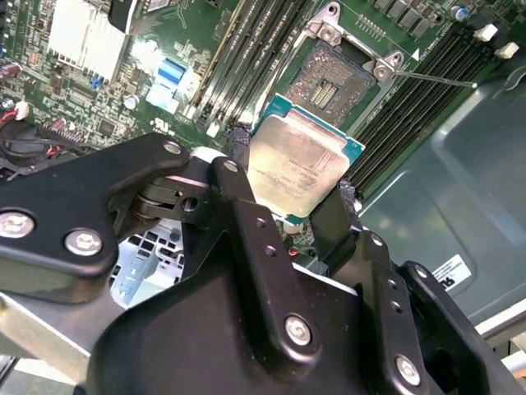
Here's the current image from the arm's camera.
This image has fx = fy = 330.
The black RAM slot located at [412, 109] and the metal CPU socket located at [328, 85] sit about 3 in from each other.
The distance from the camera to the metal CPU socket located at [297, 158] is 5 in.
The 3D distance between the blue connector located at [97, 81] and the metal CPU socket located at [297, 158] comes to 7 in.
